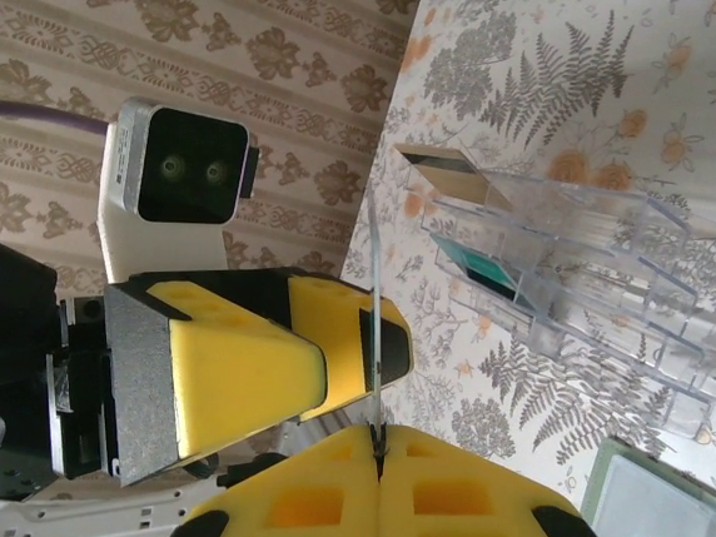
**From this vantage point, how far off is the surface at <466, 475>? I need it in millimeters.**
71

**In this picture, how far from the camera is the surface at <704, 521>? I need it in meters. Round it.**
0.22

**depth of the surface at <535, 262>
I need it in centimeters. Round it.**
36

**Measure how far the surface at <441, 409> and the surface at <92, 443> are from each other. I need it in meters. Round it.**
0.32

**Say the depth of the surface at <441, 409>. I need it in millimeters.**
431

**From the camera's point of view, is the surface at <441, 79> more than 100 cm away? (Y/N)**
N.

